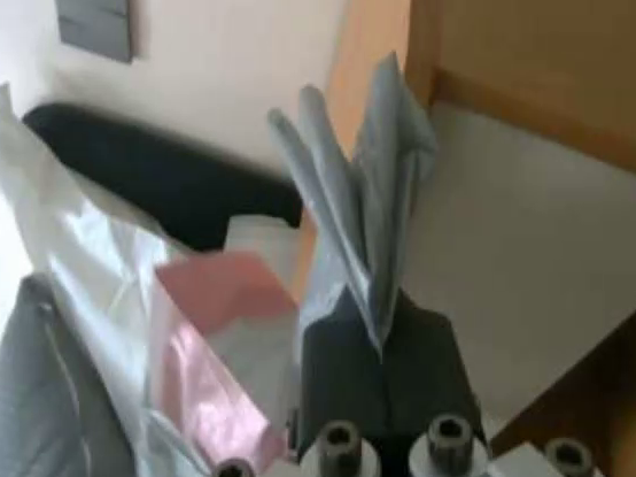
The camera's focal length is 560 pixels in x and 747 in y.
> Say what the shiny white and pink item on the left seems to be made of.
It seems to be made of thin plastic.
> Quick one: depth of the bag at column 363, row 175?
0.124 meters
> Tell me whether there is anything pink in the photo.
Yes, there is something pink in the photo.
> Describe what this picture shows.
A dark gripper holds a crumpled piece of thin grey material in front of a pale wall and wooden furniture, with shiny white and pink plastic and a grey zipped item on the left.
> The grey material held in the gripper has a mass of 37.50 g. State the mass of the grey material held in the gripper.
The grey material has a mass of 37.50 g.
